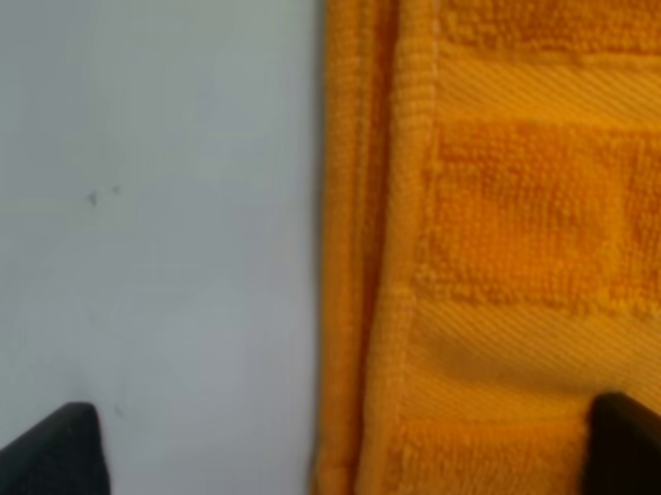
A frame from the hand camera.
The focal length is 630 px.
What is the depth value of the surface at <317, 55>? Answer: Around 95 millimetres.
Estimate depth: the surface at <398, 418>. Answer: Around 110 millimetres.
Does the gap between the lens and the surface at <275, 179> exceed 52 millimetres? Write 1 for yes and 0 for no. Answer: 1
If I'm looking through this camera, how far away is the surface at <224, 39>? Answer: Around 95 millimetres.
Is distance camera to the surface at <362, 359> smaller than 50 millimetres? Write 1 for yes and 0 for no. Answer: 0
Is the surface at <401, 184> less than 200 millimetres from the camera? Write 1 for yes and 0 for no. Answer: 1
